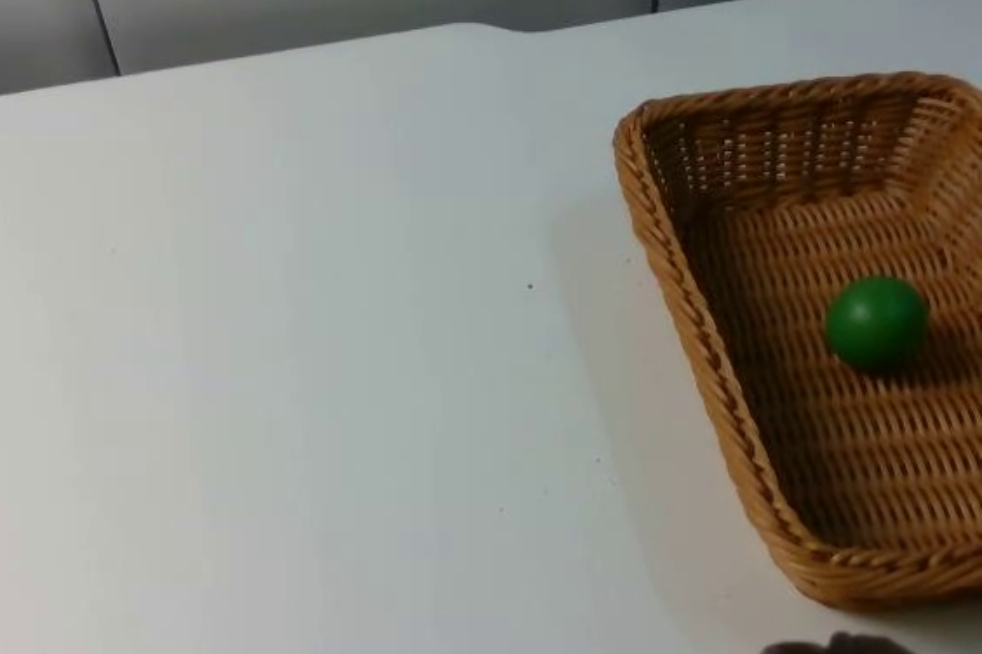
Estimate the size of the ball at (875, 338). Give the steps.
Real size ≈ 4.3 cm
Edges: (875, 277), (875, 371)
Apparent size = 371 - 277 = 94 px
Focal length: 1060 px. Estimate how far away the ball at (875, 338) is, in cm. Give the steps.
Distance from the camera = focal length * real size / apparent size = 1060 * 4.3 / 94 = 48.5 cm
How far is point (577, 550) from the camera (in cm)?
46.1
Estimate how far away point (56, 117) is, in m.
0.711
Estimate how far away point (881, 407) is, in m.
0.497
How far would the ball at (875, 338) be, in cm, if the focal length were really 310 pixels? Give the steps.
Distance from the camera = focal length * real size / apparent size = 310 * 4.3 / 94 = 14.2 cm
